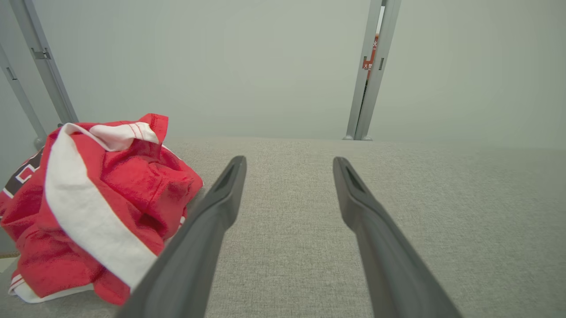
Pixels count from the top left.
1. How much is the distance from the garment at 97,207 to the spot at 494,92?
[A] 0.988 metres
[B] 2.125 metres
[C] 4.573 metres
A
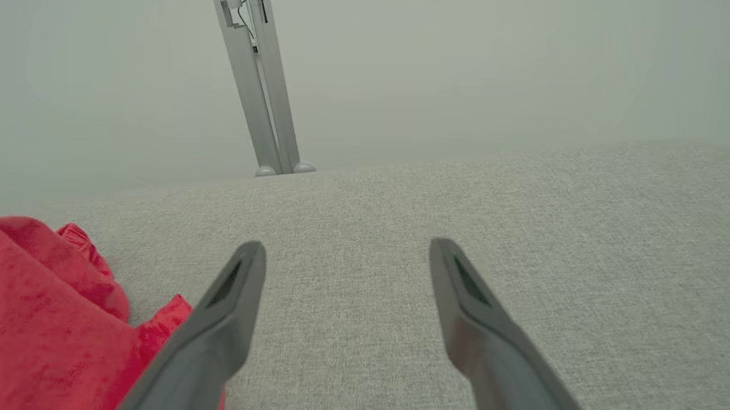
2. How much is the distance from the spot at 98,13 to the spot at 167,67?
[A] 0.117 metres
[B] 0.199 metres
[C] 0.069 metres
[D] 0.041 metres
A
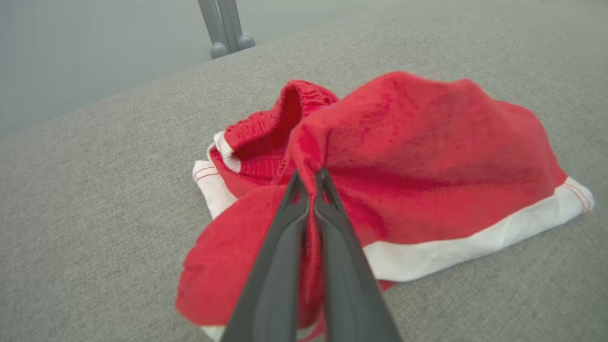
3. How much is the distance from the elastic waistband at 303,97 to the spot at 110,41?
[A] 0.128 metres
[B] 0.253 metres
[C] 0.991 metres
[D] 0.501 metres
D
